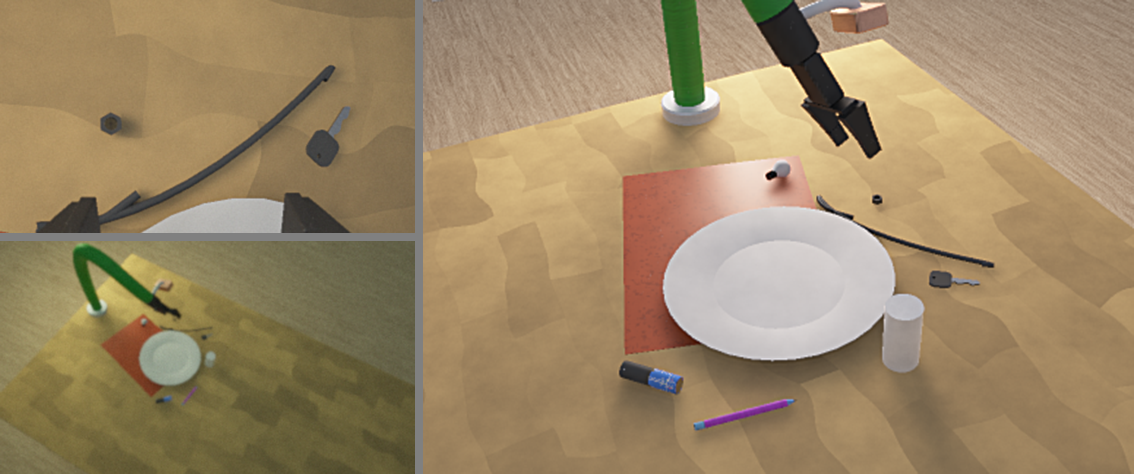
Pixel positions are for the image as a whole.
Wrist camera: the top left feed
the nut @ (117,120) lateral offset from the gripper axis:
Left by 5 cm
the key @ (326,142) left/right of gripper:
Right
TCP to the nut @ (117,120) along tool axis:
10 cm
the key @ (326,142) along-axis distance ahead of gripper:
14 cm
